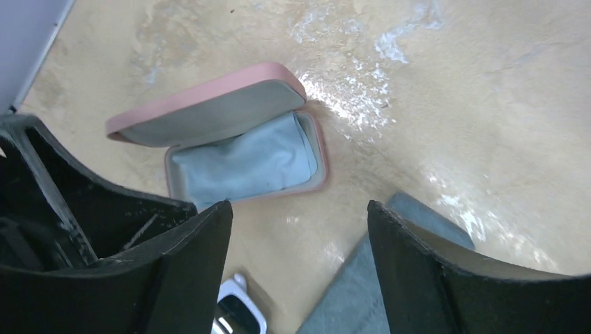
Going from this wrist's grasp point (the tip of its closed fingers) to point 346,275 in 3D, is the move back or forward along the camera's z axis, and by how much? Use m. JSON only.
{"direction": "forward", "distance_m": 0.085}

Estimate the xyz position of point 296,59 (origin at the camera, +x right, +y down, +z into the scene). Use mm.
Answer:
(-4, -103, 279)

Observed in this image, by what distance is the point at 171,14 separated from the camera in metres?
0.320

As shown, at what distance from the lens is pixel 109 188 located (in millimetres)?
151

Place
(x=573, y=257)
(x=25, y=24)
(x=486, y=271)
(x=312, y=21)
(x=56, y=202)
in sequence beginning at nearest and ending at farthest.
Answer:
(x=486, y=271) → (x=56, y=202) → (x=573, y=257) → (x=312, y=21) → (x=25, y=24)

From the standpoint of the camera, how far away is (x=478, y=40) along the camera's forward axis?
234 mm

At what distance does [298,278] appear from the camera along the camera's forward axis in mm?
282

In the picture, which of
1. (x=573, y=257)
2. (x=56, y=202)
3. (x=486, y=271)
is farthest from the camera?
(x=573, y=257)

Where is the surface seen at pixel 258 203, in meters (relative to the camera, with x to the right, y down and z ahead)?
(-0.042, 0.031, 0.293)

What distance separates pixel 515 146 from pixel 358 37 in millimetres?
153

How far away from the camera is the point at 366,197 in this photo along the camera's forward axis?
0.859 ft

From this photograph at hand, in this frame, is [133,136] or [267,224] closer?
[133,136]

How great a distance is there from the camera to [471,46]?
236mm

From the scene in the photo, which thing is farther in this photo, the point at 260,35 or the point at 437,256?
the point at 260,35

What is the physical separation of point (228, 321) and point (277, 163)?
0.151 m

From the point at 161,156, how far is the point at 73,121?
0.462ft

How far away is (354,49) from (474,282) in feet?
0.791

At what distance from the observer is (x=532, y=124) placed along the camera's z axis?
22.4 centimetres

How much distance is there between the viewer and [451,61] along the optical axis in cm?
24.0

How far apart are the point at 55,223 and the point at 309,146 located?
18.7 cm

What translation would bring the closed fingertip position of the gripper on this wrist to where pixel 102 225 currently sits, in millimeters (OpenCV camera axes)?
(-100, 2, 5)

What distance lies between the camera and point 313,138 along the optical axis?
10.58 inches

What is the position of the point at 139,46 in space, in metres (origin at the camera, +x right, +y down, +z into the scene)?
(-0.181, -0.139, 0.334)

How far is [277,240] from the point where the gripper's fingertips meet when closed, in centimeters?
14.6

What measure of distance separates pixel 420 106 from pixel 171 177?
0.246 meters

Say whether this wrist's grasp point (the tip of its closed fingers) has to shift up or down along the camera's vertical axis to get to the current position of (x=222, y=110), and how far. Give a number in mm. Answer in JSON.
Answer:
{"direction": "up", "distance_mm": 73}

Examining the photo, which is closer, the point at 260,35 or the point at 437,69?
the point at 437,69
